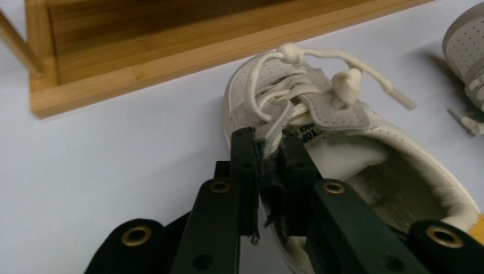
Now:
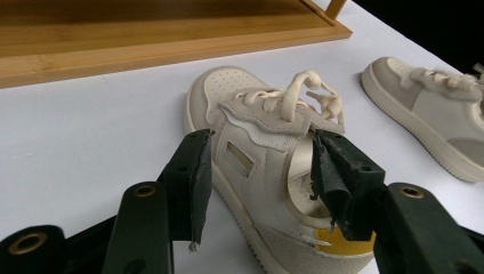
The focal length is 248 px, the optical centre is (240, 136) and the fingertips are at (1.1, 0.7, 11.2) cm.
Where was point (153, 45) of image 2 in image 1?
[223, 42]
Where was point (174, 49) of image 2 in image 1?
[242, 44]
